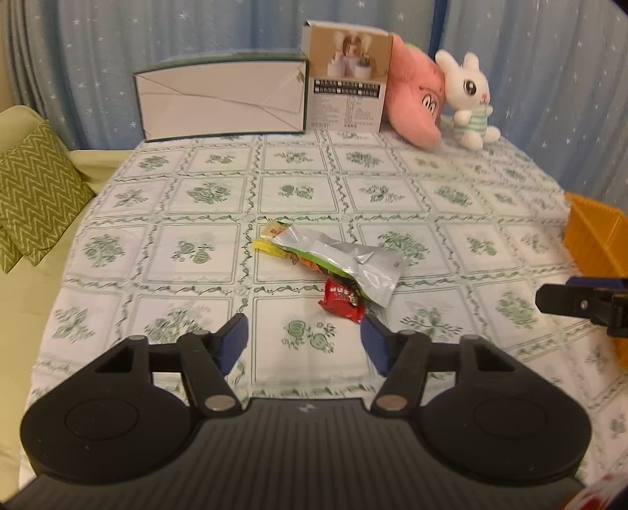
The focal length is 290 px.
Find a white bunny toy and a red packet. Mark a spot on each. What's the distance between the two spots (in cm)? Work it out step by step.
White bunny toy: pixel (469, 98), depth ≈ 42.0 cm
Red packet: pixel (342, 299), depth ≈ 21.7 cm
Offset in the image plane ≈ 40.8 cm
Depth offset = 42.0 - 21.7 = 20.3 cm
Total distance = sqrt(offset in the image plane^2 + depth offset^2) = sqrt(40.8^2 + 20.3^2) = 45.6 cm
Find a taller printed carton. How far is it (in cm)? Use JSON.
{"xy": [347, 78], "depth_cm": 41.8}
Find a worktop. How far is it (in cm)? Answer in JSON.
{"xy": [298, 195], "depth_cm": 33.1}
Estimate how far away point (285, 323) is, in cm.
22.0
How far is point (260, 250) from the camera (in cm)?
27.2
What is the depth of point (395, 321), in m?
0.225
